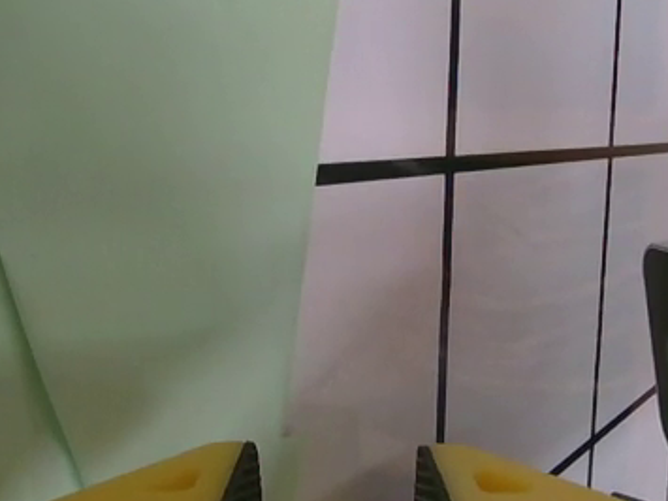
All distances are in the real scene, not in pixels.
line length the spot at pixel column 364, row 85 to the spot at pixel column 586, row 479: 184 millimetres
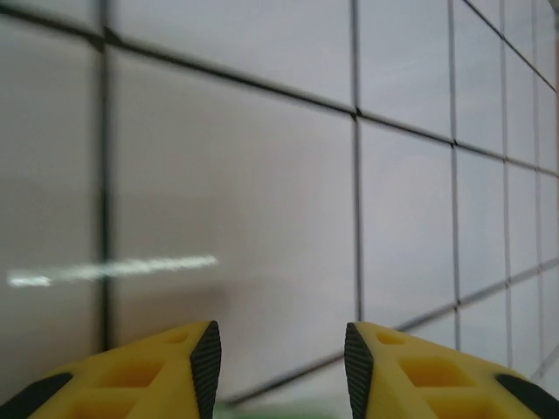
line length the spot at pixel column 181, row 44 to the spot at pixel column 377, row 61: 100 millimetres
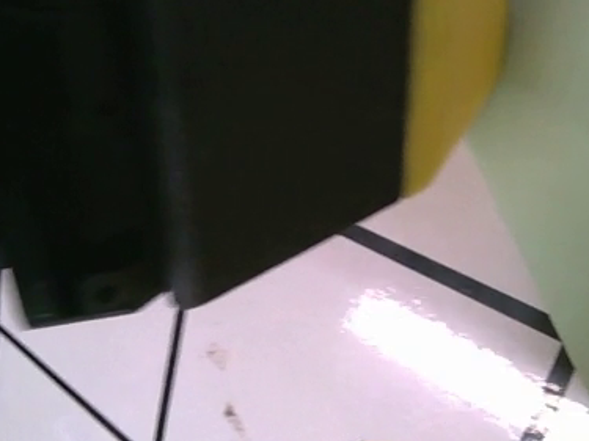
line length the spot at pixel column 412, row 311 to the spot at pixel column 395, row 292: 6 millimetres
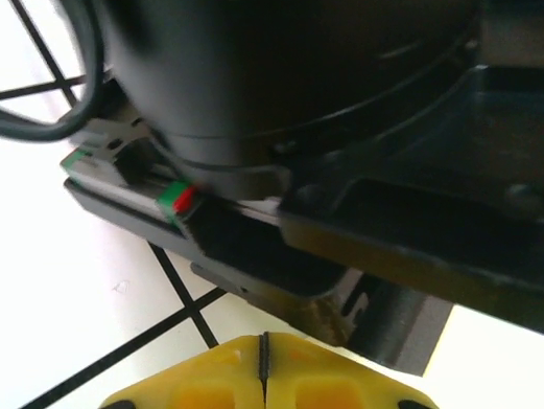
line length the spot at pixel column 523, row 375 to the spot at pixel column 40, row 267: 234 millimetres
